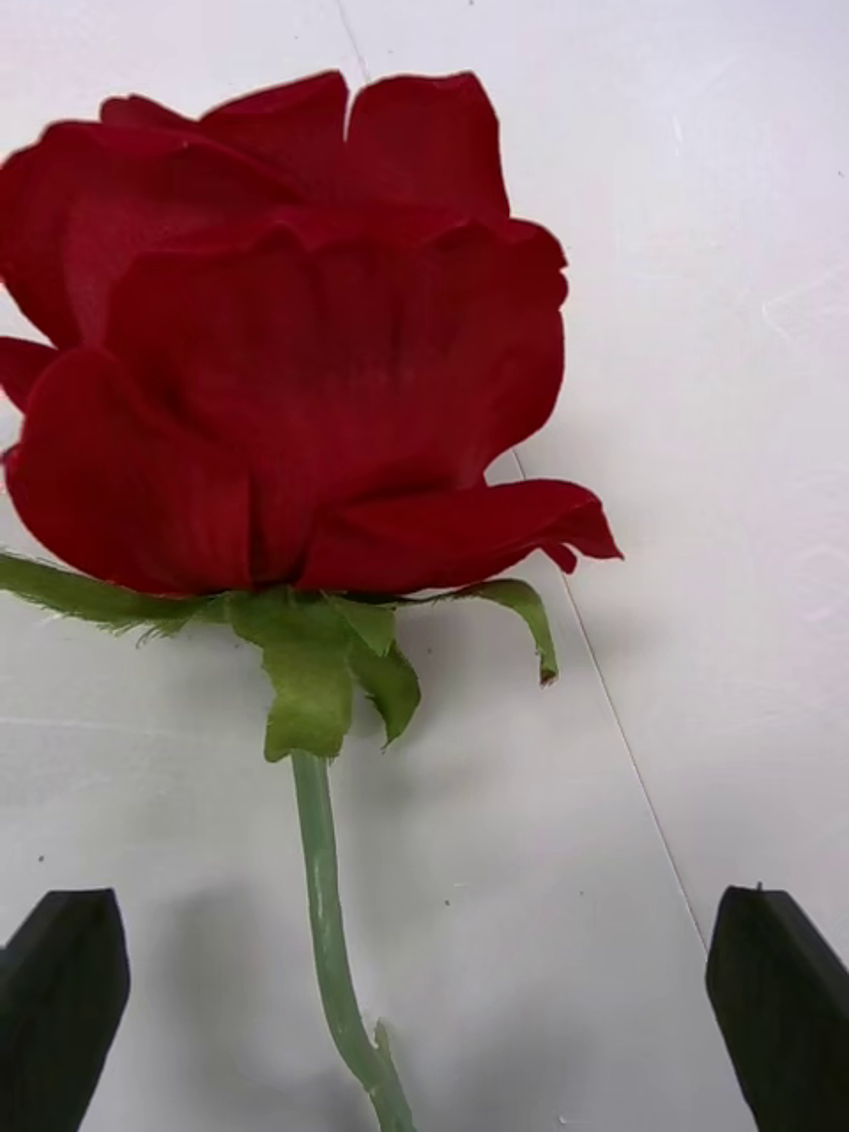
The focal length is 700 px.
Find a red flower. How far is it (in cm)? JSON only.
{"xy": [269, 336], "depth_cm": 7.7}
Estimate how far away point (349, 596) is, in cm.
9.8
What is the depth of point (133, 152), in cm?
7.2
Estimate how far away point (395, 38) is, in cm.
16.7
